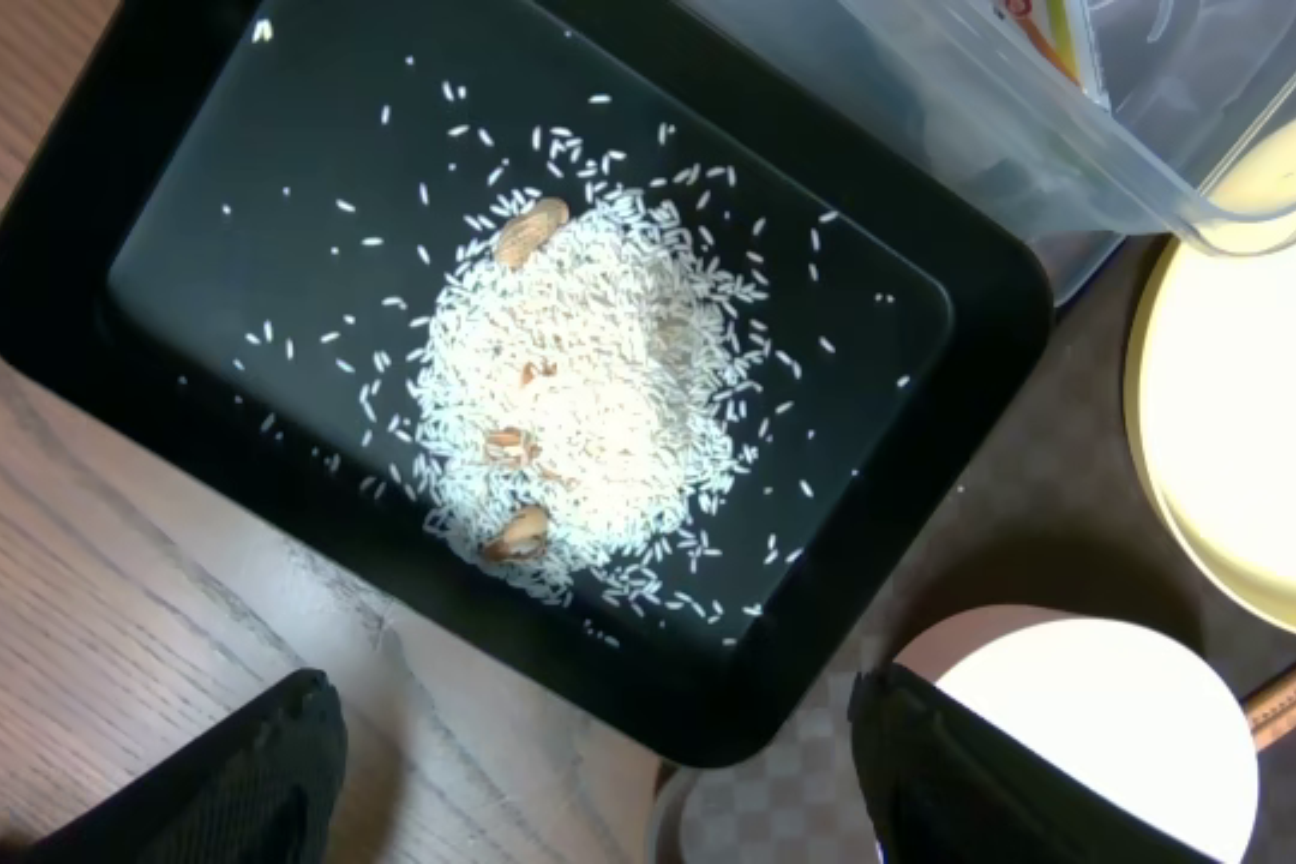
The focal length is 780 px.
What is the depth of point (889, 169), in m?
0.223
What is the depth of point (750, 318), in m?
0.262
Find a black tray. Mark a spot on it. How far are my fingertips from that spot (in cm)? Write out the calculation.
Where the fingertips would meet: at (584, 709), depth ≈ 9.5 cm
Black tray: at (123, 298), depth ≈ 25.5 cm
Forward = object depth - fingertip depth = 25.5 - 9.5 = 16.0 cm
Right of the fingertips ≈ -15.4 cm
Down from the fingertips ≈ -7.8 cm
Distance = sqrt(forward^2 + right^2 + down^2) = sqrt(16.0^2 + (-15.4)^2 + (-7.8)^2) = 23.5 cm
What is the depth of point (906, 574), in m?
0.276
